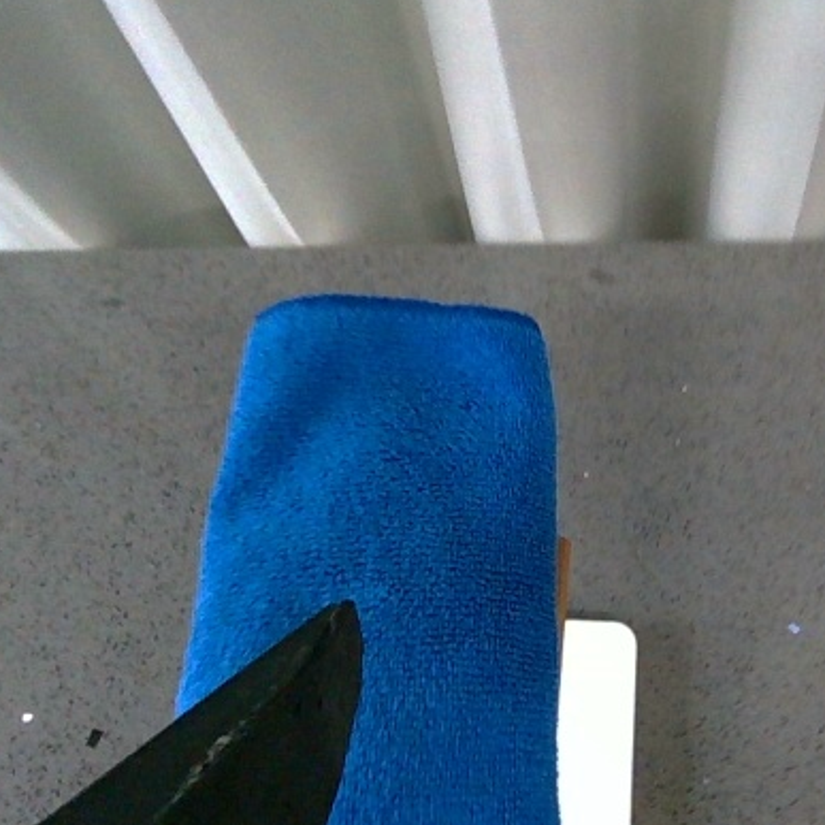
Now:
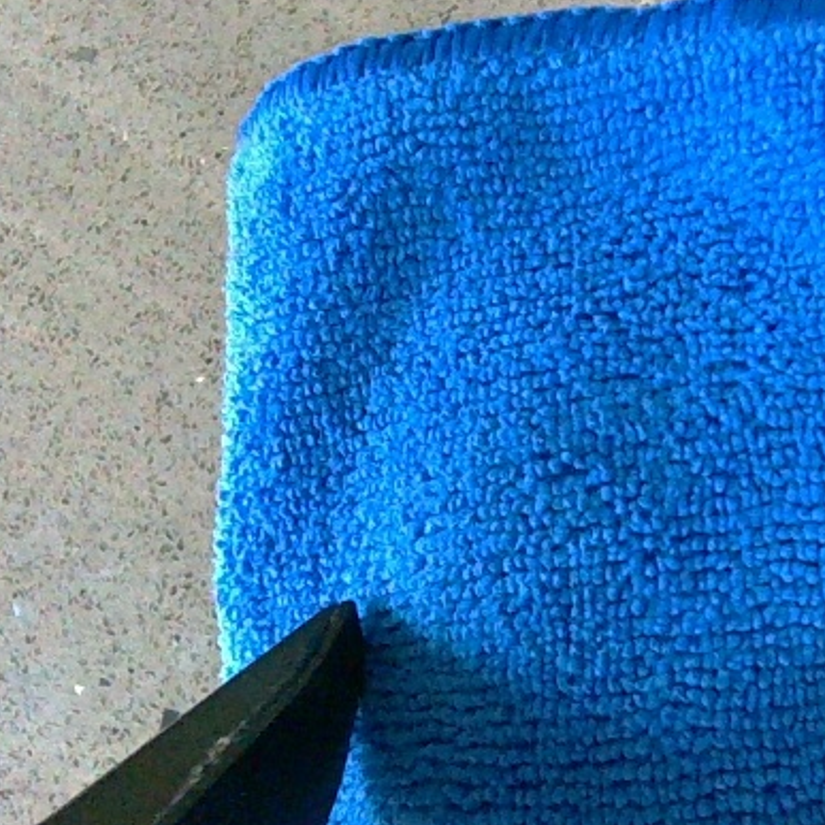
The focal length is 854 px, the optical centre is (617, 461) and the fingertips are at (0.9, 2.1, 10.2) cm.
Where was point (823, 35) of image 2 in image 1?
[507, 325]
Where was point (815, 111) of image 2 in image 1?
[500, 349]
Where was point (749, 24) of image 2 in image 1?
[481, 317]
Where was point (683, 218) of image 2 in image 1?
[448, 379]
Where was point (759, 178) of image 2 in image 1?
[479, 369]
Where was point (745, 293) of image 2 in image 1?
[468, 409]
